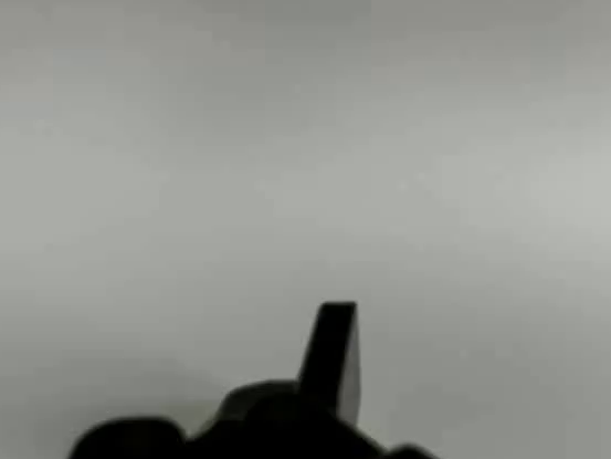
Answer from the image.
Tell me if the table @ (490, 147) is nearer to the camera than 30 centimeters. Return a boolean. false
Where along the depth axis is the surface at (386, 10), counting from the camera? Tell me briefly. Looks like 52.1 centimeters.
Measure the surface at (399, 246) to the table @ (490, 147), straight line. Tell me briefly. Roughly 8.8 centimeters in a straight line.
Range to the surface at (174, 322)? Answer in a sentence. The camera is 56.8 centimeters from the surface at (174, 322).
